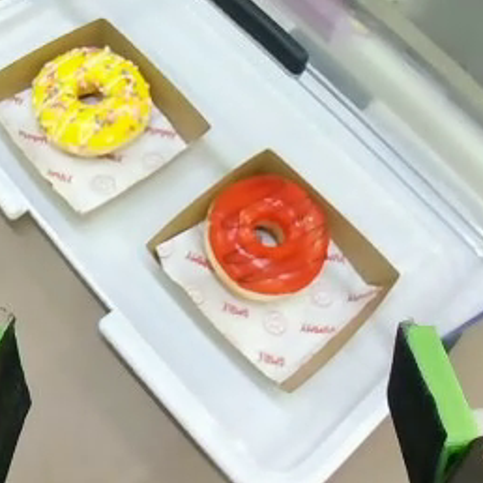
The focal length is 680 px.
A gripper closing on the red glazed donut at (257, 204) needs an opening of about 8.8 cm.
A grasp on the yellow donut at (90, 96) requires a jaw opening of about 9.0 cm.
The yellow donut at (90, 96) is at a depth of 54.7 cm.
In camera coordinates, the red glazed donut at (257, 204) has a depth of 48.8 cm.
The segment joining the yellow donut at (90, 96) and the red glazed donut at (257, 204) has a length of 16.6 cm.
